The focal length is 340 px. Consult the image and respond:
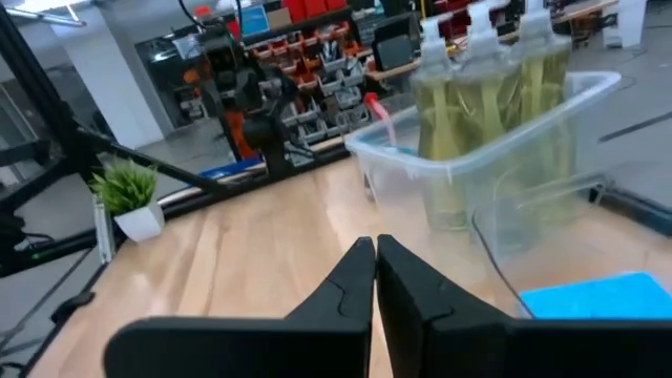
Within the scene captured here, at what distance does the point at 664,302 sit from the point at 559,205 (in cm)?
15.0

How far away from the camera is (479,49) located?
0.308 metres

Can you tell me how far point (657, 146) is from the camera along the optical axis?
200.0 cm

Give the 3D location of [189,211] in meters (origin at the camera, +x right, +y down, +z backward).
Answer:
(-0.334, 0.048, -0.761)

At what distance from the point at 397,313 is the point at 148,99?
5.803 m

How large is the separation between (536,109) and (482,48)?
8.4 cm

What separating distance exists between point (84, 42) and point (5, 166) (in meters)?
5.023

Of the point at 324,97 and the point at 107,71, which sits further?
the point at 107,71

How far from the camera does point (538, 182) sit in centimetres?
33.8

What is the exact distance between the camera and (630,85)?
290.2 cm

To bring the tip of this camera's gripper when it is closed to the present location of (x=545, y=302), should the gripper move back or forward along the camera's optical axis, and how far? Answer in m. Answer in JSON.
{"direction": "forward", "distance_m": 0.169}

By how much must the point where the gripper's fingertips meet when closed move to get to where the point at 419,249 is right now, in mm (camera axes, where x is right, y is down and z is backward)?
(87, 52, -294)

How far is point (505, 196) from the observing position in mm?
313

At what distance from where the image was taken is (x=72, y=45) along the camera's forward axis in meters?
4.557

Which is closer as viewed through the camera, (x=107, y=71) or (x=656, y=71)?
(x=656, y=71)

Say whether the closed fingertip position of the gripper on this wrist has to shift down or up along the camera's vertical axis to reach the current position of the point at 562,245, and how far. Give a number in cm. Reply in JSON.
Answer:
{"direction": "down", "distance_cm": 4.0}

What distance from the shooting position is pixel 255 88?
0.564m

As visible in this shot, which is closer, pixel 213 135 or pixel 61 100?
pixel 61 100

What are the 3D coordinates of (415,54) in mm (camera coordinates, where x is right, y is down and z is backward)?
(557, -975, -2415)

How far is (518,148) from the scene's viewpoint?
288 millimetres

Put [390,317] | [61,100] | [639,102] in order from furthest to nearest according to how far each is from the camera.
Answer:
[639,102]
[61,100]
[390,317]

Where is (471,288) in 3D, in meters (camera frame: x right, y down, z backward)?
(0.137, 0.100, -0.343)

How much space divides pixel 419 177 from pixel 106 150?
0.655m

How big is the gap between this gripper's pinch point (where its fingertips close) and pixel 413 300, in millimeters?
43

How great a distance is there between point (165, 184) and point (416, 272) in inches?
35.25

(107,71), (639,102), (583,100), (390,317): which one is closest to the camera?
(390,317)

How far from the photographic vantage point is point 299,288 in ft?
1.373
